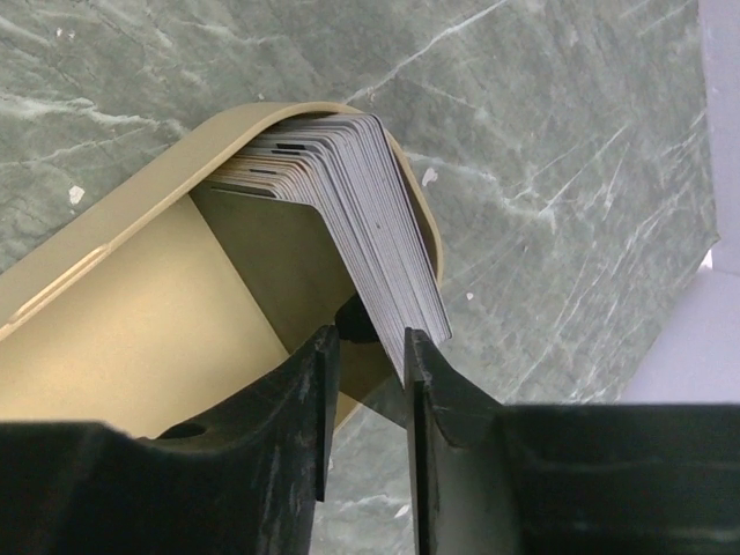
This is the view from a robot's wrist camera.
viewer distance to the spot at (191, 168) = 12.9 centimeters
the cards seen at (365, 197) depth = 13.5 centimeters
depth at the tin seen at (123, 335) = 16.7 centimeters
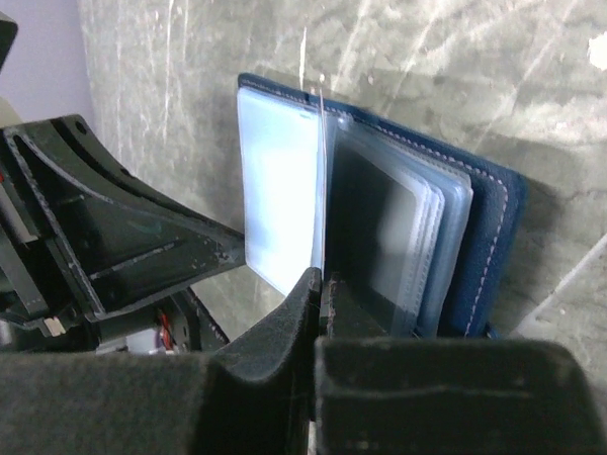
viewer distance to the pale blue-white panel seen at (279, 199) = 19.7 centimeters
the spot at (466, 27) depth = 11.4 centimeters
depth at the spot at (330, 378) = 3.3 centimeters
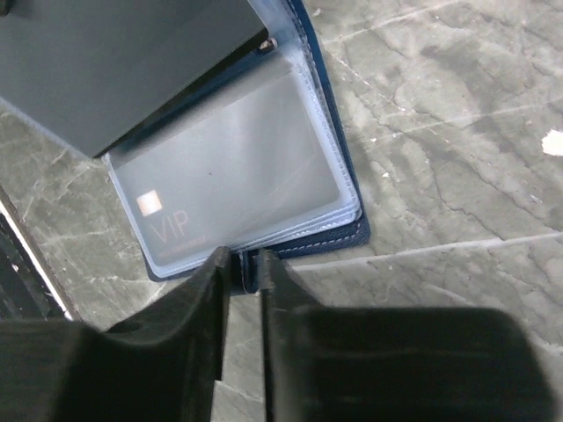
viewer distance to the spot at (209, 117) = 13.9 centimeters
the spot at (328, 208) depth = 13.7 centimeters
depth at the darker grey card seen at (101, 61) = 11.5 centimeters
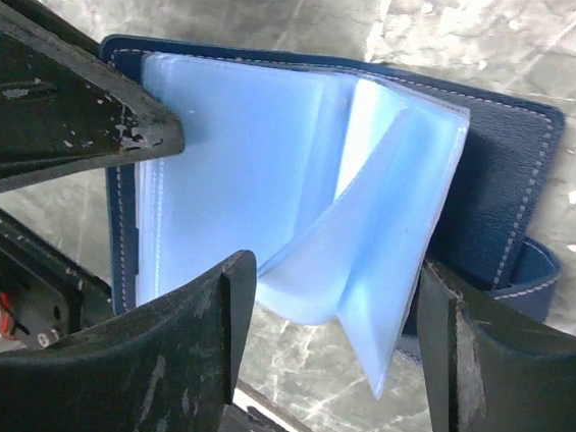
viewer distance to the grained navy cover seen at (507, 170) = 13.8 centimeters
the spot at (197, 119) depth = 14.3 centimeters
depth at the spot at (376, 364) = 14.4 centimeters
